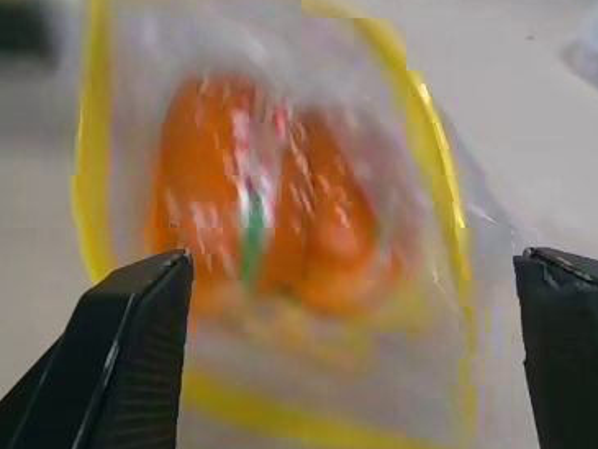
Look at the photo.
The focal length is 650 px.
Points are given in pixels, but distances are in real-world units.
Operator: So how far is the spot at pixel <588, 292> from the spot at pixel <97, 435>?
Robot: Approx. 58 millimeters
Operator: Hey, which is nearer the camera, the spot at pixel <592, 354> or the spot at pixel <320, 235>?
Robot: The spot at pixel <592, 354>
Operator: Depth reading at the spot at pixel <61, 420>?
Robot: Approx. 62 millimeters
Operator: Give the 3D distance separating the spot at pixel <151, 295> and the spot at pixel <61, 420>.
Robot: Approx. 21 millimeters
Operator: Distance from the spot at pixel <320, 235> to the spot at pixel <592, 354>?
Robot: Approx. 87 millimeters
Operator: Give me the range from the camera to the spot at pixel <97, 435>.
Robot: Approx. 61 millimeters
Operator: Depth to the spot at pixel <151, 295>, please.
Robot: Approx. 79 millimeters
